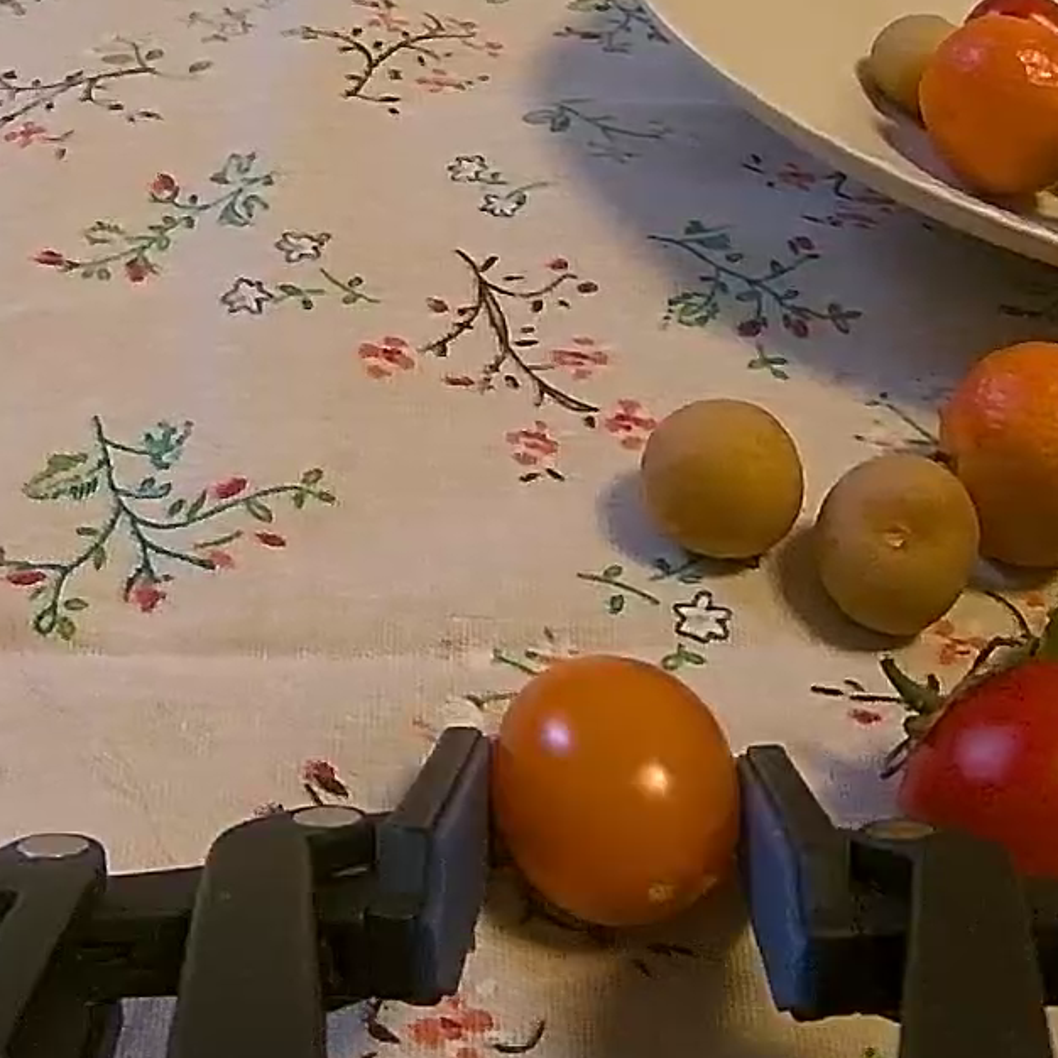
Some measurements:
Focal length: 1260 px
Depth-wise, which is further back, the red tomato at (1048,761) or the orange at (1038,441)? orange
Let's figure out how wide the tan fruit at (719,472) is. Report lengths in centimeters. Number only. 2.5
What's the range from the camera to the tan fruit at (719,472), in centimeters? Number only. 18.8
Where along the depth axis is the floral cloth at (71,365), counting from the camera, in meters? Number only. 0.209
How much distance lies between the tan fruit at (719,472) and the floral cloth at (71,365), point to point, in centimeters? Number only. 11.5
